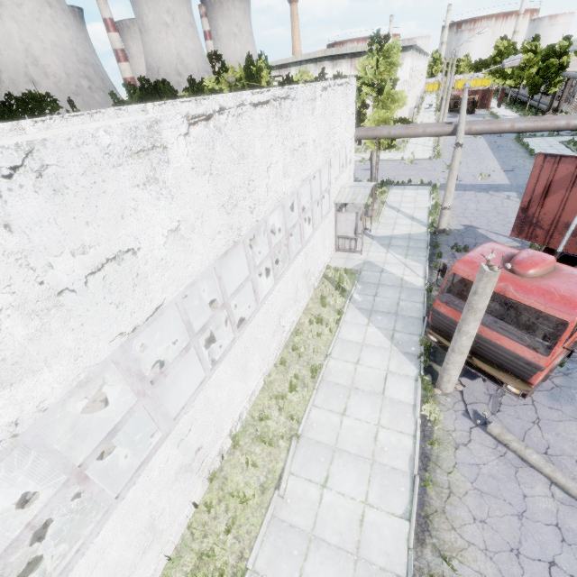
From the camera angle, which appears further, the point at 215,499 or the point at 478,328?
the point at 478,328

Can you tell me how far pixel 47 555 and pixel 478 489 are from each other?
8.57 m

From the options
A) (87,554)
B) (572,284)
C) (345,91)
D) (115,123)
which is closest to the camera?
(115,123)

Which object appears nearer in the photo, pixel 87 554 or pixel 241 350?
pixel 87 554

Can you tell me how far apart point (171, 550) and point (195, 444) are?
90.3 inches

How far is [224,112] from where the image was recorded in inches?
235

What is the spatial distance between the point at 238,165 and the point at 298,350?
6.83 meters

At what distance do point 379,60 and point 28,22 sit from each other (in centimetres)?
9558

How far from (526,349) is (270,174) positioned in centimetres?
783

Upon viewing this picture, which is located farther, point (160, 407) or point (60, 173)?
point (160, 407)

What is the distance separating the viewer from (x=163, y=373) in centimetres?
546

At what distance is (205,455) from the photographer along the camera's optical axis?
7117 mm

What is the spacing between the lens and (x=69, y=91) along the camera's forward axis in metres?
74.2

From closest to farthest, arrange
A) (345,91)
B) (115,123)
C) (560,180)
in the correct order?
(115,123) → (560,180) → (345,91)

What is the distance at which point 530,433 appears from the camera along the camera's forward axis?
7.66 m

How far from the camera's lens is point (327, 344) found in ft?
35.9

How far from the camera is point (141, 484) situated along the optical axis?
17.4 feet

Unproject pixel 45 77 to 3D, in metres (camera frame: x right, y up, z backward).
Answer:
(-60.06, 52.26, -71.31)

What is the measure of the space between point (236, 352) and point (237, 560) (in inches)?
174

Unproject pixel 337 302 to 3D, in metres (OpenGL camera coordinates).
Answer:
(2.18, -0.62, -12.83)

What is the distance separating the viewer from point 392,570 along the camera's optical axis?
228 inches

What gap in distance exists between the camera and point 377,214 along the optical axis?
20.1 meters

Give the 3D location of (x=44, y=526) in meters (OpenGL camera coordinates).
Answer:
(-5.93, -5.80, -7.01)
